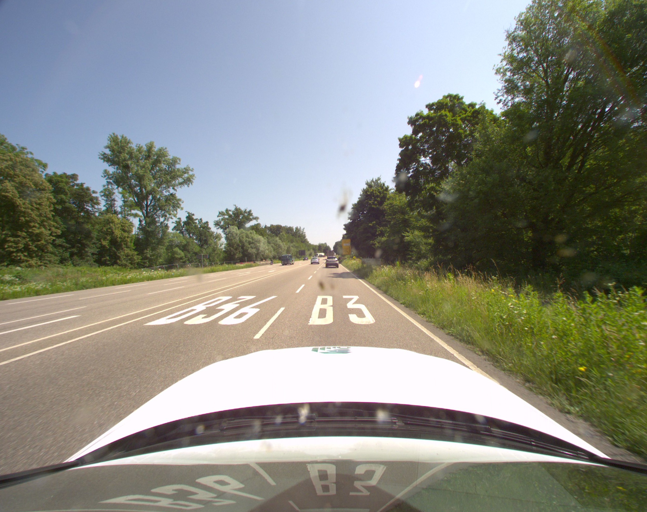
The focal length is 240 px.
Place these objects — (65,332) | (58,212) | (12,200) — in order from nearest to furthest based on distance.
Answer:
(65,332), (12,200), (58,212)

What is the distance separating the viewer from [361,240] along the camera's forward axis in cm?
5237

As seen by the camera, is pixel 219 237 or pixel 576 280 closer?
pixel 576 280

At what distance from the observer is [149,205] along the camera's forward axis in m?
68.7

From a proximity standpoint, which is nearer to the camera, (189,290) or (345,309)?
(345,309)

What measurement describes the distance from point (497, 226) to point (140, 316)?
15394 mm

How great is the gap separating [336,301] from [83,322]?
684cm

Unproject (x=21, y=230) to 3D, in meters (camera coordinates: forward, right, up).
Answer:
(27.16, -34.43, 2.61)

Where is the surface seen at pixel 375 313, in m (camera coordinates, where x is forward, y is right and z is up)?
(6.43, 1.26, -1.53)

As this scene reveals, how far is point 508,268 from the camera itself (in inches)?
576

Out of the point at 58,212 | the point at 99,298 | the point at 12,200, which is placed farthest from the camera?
the point at 58,212

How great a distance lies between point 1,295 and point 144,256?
58369 mm

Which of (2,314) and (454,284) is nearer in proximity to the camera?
(454,284)

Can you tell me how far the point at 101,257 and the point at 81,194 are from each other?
2263cm

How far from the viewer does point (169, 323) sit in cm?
577

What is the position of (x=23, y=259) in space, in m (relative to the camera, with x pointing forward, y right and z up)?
(26.54, -33.37, -0.50)

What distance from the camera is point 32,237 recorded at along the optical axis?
2720 cm

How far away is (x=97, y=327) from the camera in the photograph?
5.63 meters

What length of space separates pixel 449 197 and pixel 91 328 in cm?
1614

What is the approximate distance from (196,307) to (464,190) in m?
14.0

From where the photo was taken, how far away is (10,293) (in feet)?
50.1

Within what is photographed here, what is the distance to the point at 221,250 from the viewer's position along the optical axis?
6426cm

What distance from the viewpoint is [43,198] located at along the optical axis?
28244 mm
